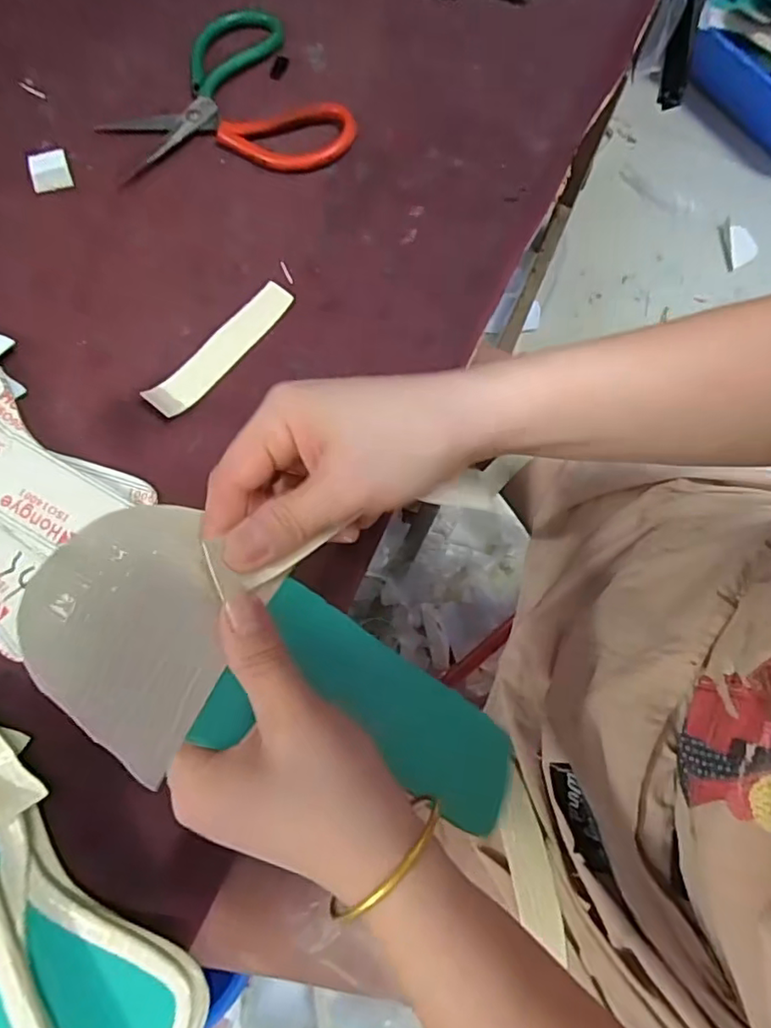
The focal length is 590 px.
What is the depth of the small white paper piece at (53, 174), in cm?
44.5
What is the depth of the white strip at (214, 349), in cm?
39.8
